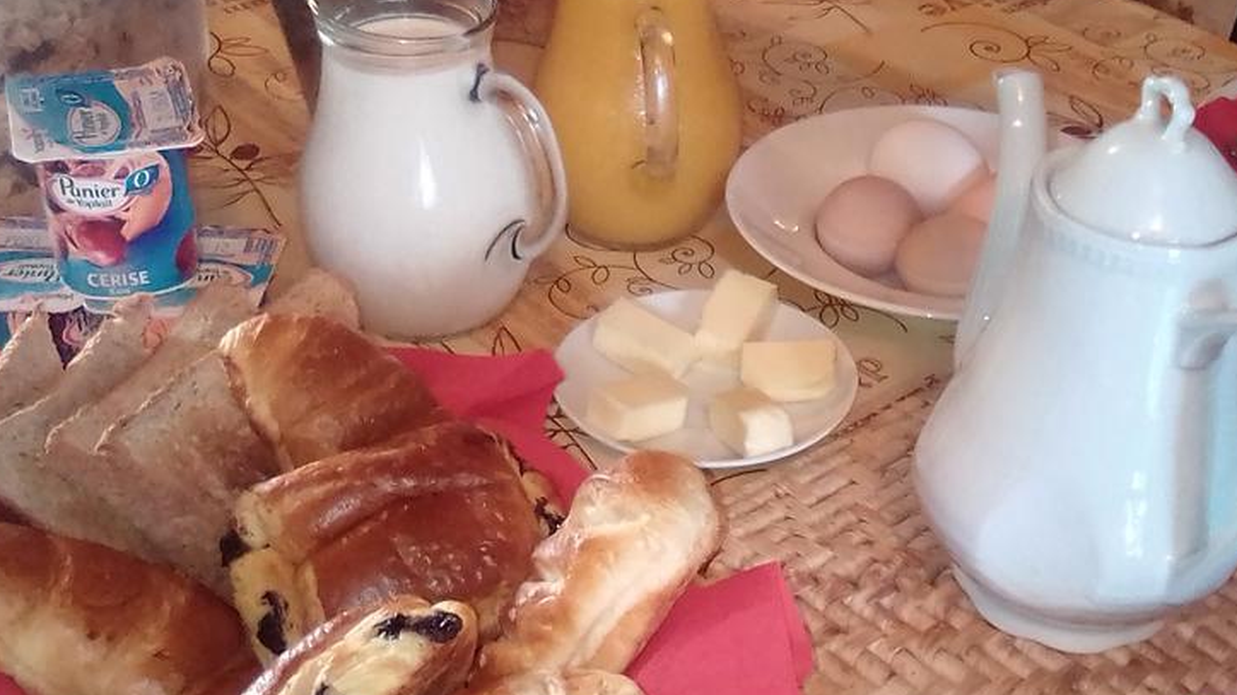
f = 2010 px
Prompt: From this vantage point, how far off is the white ceramic teapot @ (x=1116, y=381)?
A) 319 mm
B) 663 mm
Response: B

